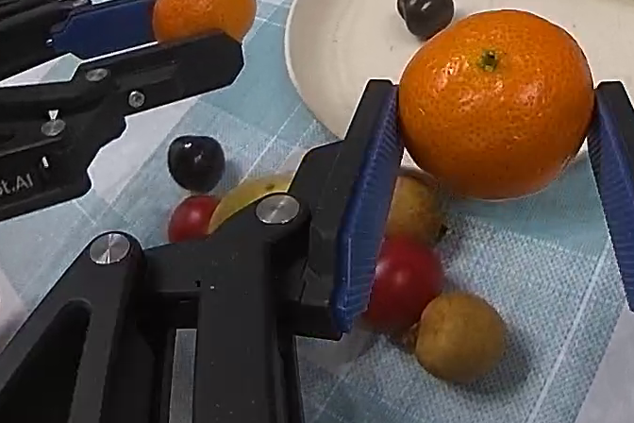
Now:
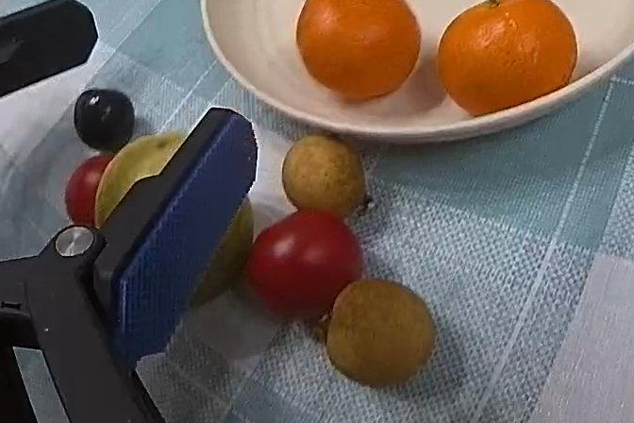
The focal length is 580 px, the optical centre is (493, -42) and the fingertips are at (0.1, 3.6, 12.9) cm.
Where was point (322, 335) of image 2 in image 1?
[411, 341]
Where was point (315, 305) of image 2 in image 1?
[406, 316]
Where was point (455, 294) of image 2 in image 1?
[520, 304]
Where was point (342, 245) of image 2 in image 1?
[426, 266]
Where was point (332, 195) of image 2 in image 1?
[414, 224]
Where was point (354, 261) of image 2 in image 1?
[436, 278]
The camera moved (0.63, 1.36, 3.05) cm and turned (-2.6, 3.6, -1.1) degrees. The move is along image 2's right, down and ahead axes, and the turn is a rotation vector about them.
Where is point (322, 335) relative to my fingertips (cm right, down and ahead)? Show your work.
Same point in image 1: (411, 341)
Lens distortion: too large to triangulate
Estimated depth ≈ 11.1 cm
Right of the camera ≈ -4.0 cm
Down from the camera ≈ 8.9 cm
From the fingertips = (right, down, depth) − fingertips = (-4.0, 8.9, 11.1) − (0.1, 3.6, 12.9) = (-4.1, 5.3, -1.8) cm
Between the fingers? no
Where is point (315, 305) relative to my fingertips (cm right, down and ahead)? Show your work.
Same point in image 1: (406, 316)
Lens distortion: too large to triangulate
Estimated depth ≈ 12.0 cm
Right of the camera ≈ -4.4 cm
Down from the camera ≈ 8.6 cm
From the fingertips = (right, down, depth) − fingertips = (-4.4, 8.6, 12.0) − (0.1, 3.6, 12.9) = (-4.5, 5.0, -0.9) cm
Between the fingers? no
